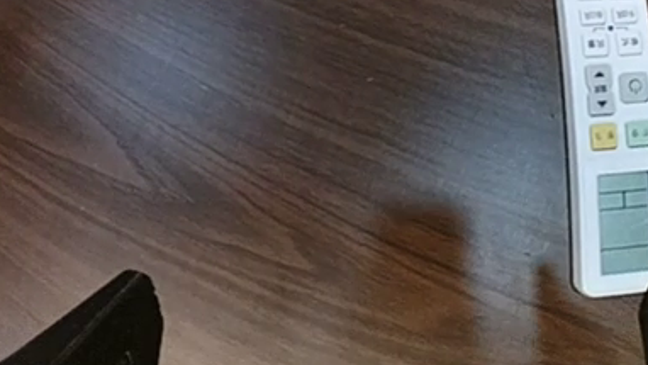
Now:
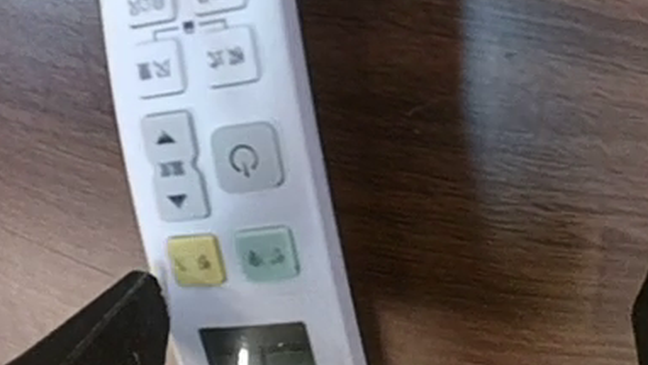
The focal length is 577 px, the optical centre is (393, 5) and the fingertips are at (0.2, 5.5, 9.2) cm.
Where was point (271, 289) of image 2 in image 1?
[638, 151]
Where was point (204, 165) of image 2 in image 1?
[614, 90]
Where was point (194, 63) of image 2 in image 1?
[613, 43]
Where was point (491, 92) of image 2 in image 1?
out of view
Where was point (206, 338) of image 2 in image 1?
[599, 181]
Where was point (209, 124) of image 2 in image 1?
[617, 71]
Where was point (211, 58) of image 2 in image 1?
[622, 41]
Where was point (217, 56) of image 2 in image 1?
[626, 40]
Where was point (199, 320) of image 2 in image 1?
[599, 169]
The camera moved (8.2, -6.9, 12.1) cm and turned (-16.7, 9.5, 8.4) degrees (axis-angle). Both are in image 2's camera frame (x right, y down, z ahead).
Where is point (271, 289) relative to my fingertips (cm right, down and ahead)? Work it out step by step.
In image 1: (638, 151)
Lens distortion: noticeable, but triangulation still works here
With the camera's turn undone = (638, 151) rotated by (16.7, -9.5, -8.4) degrees = (533, -51)
Disparity in y = -51 − 289 = -340 px
Pixels from centre = -51 − 5 = -56 px
Depth = (focal length × move down − pixels from centre × move ahead) ÷ disparity = (577 × (-6.9) − (-56) × 12.1) ÷ (-340) = (-3981.3 − (-677.6)) ÷ (-340) = -3303.7 ÷ (-340) = 9.7 cm
Right of the camera ≈ -2.3 cm
Down from the camera ≈ 5.3 cm
From the fingertips = (right, down, depth) − fingertips = (-2.3, 5.3, 9.7) − (0.2, 5.5, 9.2) = (-2.5, -0.2, 0.5) cm
Would the fingertips close on that exact spot? maybe
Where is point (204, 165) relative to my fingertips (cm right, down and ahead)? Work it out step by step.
In image 1: (614, 90)
Lens distortion: too large to triangulate
Depth ≈ 9.6 cm
Right of the camera ≈ -3.4 cm
Down from the camera ≈ 2.8 cm
From the fingertips = (right, down, depth) − fingertips = (-3.4, 2.8, 9.6) − (0.2, 5.5, 9.2) = (-3.6, -2.7, 0.4) cm
Would the fingertips close on that exact spot? no
